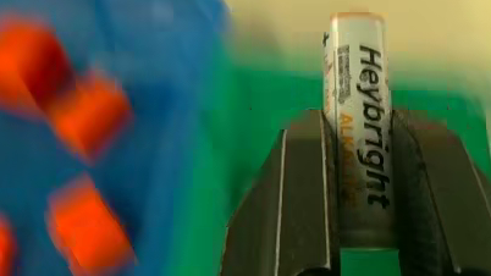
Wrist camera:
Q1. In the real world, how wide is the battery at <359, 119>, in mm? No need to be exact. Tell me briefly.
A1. The battery at <359, 119> is roughly 10 millimeters across.

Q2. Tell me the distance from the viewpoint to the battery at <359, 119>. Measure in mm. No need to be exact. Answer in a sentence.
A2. The distance between the camera and the battery at <359, 119> comes out to 87 millimeters.

